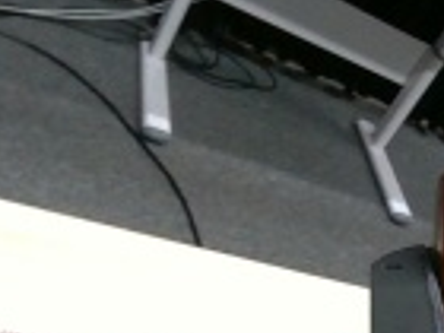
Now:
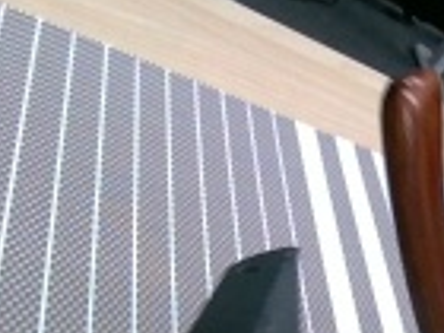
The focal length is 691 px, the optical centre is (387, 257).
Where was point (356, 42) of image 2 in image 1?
[297, 125]
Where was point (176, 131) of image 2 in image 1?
out of view
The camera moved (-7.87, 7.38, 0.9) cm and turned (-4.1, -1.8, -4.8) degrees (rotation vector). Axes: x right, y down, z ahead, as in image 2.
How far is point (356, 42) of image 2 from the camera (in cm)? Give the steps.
Same point in image 1: (297, 125)
Lens distortion: small
With the camera's turn undone = (297, 125) rotated by (4.1, 1.8, 4.8) degrees = (331, 67)
Shift in x = 331 - 356 = -25 px
Pixels from centre = 331 - 387 = -56 px
Depth = (focal length × move right - pixels from centre × move ahead) / shift = (691 × (-7.87) - (-56) × 0.9) / (-25) = (-5438.17 - (-50.4)) / (-25) = -5387.77 / (-25) = 215.5 cm
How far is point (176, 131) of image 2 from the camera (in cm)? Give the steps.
Same point in image 1: out of view, so can't triangulate
Depth ≈ 27.5 cm
